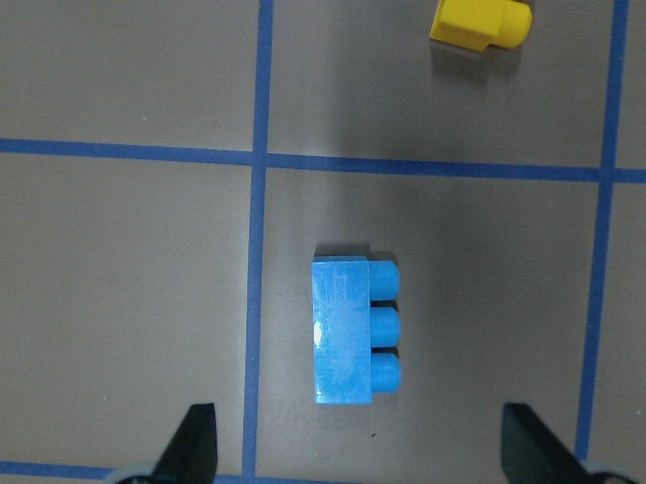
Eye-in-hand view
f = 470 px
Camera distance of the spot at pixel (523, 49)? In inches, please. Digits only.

12.4

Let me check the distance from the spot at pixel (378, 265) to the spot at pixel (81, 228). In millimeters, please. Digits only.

209

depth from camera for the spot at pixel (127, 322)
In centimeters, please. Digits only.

33.5

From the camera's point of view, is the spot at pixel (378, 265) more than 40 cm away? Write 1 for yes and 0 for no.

0

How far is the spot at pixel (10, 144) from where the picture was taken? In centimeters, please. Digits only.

32.4

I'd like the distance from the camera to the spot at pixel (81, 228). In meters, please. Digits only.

0.330

